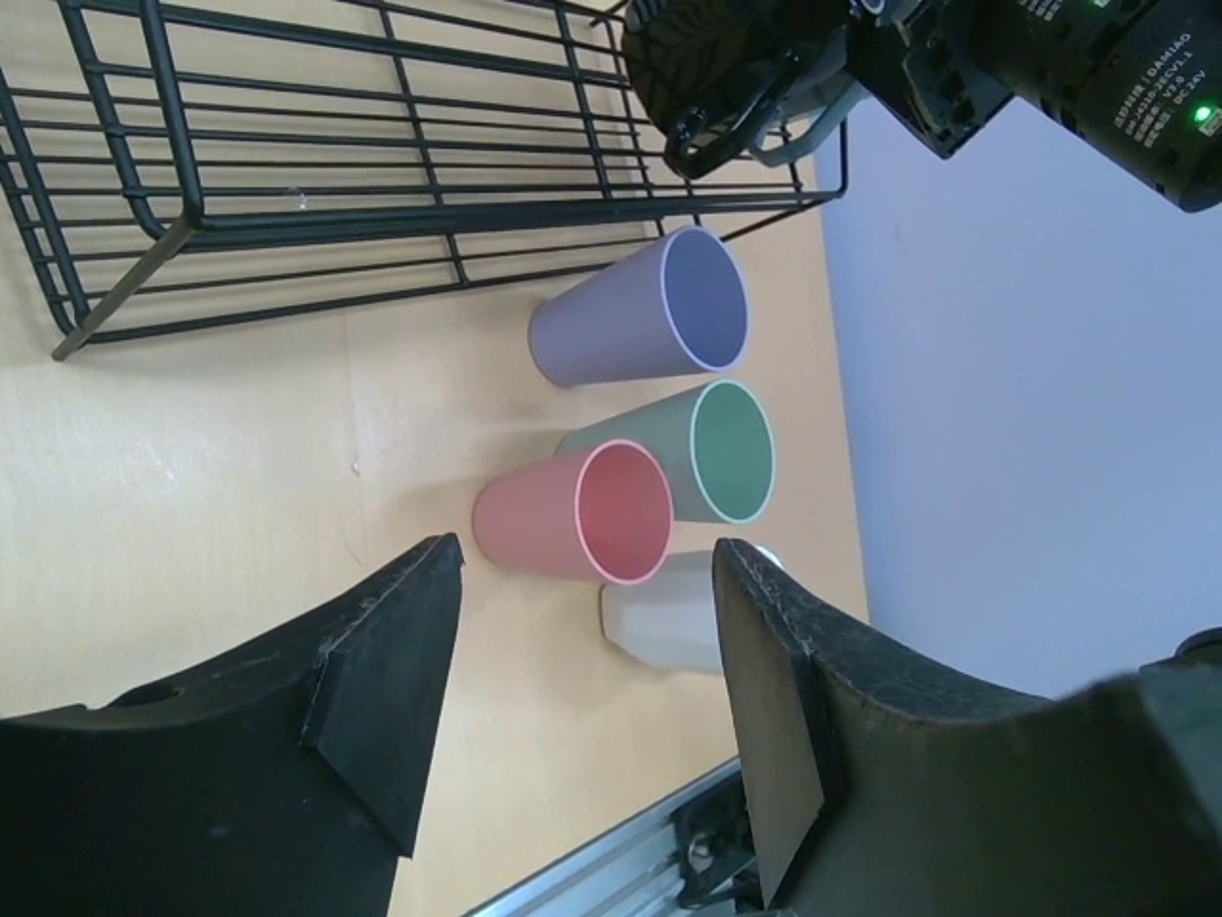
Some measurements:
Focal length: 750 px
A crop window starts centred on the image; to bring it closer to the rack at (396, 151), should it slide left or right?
left

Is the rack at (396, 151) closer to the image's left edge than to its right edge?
yes

